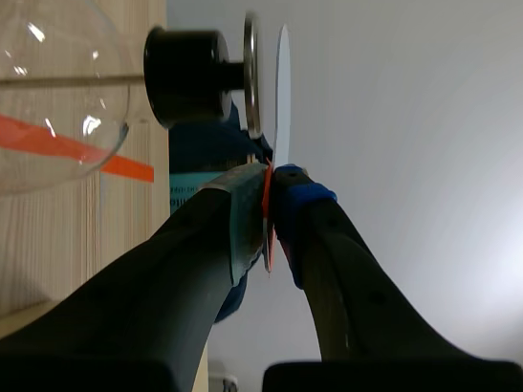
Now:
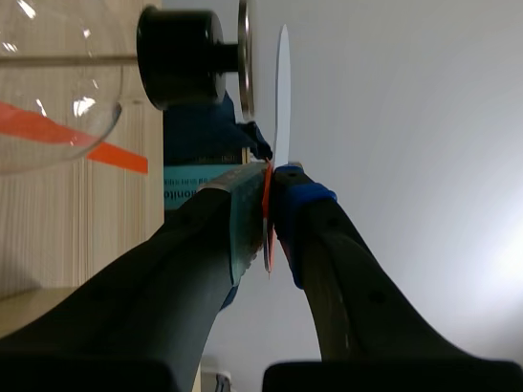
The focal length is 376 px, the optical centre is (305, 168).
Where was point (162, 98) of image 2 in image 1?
[168, 116]
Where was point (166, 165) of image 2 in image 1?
[172, 174]
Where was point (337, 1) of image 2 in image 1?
[340, 6]
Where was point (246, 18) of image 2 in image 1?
[251, 38]
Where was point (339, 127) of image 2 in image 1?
[344, 132]
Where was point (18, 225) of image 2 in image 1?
[27, 238]
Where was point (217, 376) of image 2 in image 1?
[224, 381]
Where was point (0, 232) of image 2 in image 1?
[10, 247]
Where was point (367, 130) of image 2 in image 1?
[372, 134]
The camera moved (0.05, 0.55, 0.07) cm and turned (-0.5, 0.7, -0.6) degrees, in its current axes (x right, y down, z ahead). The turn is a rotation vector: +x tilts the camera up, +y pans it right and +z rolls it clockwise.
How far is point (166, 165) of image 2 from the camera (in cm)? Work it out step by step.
Same point in image 1: (172, 174)
Lens distortion: small
With the camera's turn undone = (172, 174) rotated by (0.5, -0.7, 0.6) degrees = (167, 169)
Shift in y = 169 - 165 = 4 px, too small to triangulate
Depth by eye ≈ 57.8 cm
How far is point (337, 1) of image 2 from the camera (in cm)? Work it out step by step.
Same point in image 1: (340, 6)
Lens distortion: small
With the camera's turn undone = (340, 6) rotated by (0.5, -0.7, 0.6) degrees = (337, 3)
Shift in y = 3 - 1 = 2 px, too small to triangulate
Depth by eye ≈ 90.3 cm
